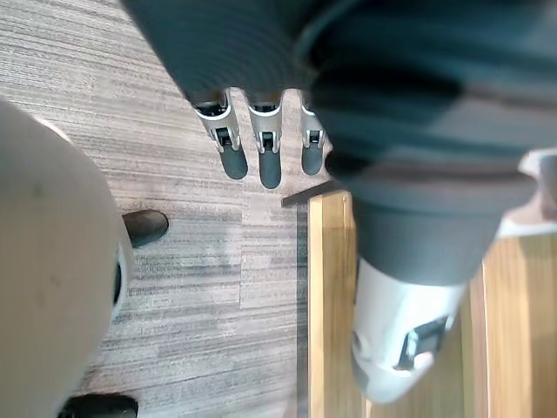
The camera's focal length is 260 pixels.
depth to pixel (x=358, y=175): 0.06 m.
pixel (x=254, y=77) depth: 0.07 m.
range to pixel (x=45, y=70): 0.48 m.
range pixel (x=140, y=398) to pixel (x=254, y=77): 0.64 m.
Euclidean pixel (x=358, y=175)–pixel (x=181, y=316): 0.58 m.
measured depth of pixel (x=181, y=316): 0.54 m.
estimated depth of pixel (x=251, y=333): 0.60 m.
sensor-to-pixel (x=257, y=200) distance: 0.62 m.
